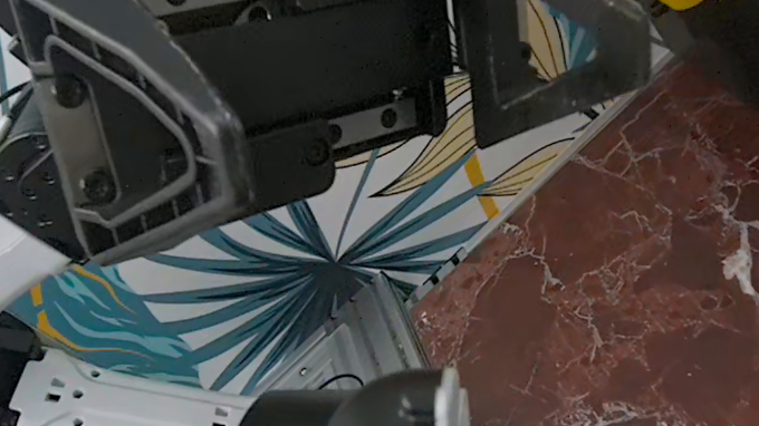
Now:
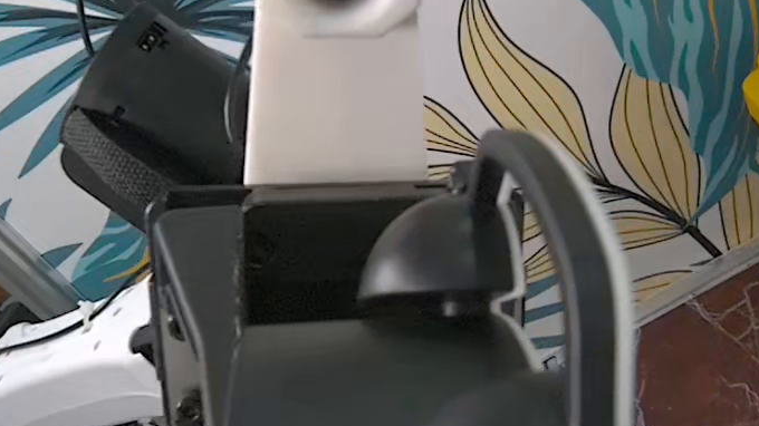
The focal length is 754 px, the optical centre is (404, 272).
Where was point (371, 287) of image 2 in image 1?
moved
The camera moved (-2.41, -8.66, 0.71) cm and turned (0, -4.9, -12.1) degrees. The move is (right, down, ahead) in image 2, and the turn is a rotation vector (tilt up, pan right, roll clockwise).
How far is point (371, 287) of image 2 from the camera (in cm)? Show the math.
Same point in image 1: it moved, so can't triangulate
Estimated depth ~ 10.4 cm
